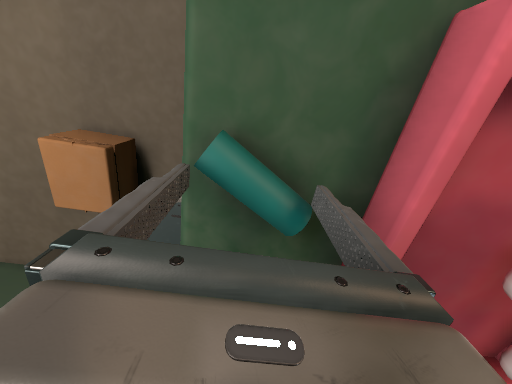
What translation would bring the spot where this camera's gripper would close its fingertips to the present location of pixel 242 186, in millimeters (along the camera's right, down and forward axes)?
(-10, 1, -9)

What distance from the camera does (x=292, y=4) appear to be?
179 mm

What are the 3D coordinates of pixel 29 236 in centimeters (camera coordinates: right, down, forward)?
(-127.5, 25.0, 113.9)

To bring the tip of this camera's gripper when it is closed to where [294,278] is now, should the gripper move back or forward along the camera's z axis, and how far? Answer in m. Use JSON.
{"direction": "back", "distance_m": 0.138}

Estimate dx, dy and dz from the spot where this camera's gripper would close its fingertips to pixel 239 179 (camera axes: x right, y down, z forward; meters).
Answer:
(-0.013, -0.006, -0.012)

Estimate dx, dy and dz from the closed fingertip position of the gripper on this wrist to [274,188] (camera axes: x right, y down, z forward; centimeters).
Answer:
(2.2, 0.3, -0.1)

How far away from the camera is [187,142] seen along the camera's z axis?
229 mm

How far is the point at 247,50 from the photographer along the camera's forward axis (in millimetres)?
193

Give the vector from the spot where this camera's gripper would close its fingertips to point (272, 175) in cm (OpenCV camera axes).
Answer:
(2.0, -1.1, 0.5)

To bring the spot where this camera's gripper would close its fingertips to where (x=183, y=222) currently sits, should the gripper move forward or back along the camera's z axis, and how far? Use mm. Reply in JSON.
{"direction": "forward", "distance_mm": 65}

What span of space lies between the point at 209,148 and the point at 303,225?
0.13 meters

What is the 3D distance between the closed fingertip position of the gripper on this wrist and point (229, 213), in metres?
0.07

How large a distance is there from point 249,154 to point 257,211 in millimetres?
61

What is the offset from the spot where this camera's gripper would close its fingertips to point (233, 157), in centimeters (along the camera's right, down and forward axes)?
(-1.8, -2.6, -1.6)

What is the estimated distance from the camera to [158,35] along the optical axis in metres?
0.77

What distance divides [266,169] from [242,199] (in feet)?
0.13

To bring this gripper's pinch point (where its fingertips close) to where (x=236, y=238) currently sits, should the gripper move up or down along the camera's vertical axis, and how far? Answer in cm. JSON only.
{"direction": "down", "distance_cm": 7.2}

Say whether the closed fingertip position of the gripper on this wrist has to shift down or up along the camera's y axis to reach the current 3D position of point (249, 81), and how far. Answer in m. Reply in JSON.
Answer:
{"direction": "up", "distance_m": 0.105}

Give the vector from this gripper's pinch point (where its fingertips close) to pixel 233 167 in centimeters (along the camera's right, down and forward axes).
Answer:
(-1.8, -1.7, -1.6)

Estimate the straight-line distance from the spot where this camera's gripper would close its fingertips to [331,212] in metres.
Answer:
0.08
